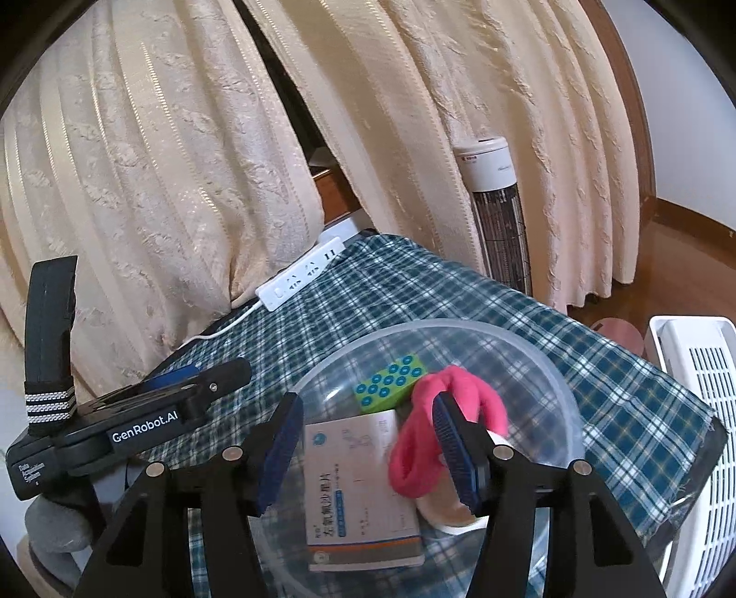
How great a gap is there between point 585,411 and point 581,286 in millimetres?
1109

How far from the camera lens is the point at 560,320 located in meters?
0.208

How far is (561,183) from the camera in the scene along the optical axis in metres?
0.655

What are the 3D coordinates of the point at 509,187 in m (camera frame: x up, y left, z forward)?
(0.279, -0.287, 0.482)

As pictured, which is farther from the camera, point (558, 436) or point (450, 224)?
point (450, 224)

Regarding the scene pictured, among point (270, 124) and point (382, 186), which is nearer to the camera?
point (270, 124)

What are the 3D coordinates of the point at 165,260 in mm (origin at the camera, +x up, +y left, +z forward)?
(115, 368, 406)

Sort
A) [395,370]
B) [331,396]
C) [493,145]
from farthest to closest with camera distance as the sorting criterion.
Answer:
1. [493,145]
2. [331,396]
3. [395,370]

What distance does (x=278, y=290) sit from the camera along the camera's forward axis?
483 millimetres

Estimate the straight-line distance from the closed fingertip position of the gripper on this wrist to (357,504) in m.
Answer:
0.067

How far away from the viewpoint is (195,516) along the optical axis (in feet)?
0.646

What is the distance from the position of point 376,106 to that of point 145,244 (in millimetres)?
487

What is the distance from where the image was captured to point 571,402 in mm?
128

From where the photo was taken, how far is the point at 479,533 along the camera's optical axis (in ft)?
0.399

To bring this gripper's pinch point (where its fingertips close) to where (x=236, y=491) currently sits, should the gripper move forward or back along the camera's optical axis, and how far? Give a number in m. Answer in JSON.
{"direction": "back", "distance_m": 0.067}

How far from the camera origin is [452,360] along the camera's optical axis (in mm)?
234

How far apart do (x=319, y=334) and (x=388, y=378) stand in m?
0.154

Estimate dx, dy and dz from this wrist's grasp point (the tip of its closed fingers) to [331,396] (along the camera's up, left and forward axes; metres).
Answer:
(-0.030, 0.036, 0.127)

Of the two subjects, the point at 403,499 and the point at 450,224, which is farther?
the point at 450,224

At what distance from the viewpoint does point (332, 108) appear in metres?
0.441

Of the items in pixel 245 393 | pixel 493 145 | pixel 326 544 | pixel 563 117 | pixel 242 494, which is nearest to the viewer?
pixel 242 494

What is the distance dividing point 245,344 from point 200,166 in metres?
0.359

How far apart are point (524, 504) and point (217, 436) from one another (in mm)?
328

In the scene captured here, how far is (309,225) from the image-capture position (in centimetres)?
46.6

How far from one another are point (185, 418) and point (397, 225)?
576 millimetres

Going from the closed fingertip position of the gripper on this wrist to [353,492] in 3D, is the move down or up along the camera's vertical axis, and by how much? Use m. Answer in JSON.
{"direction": "down", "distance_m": 0.061}

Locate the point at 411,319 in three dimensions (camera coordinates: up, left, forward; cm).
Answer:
(0.5, -4.4, 30.0)
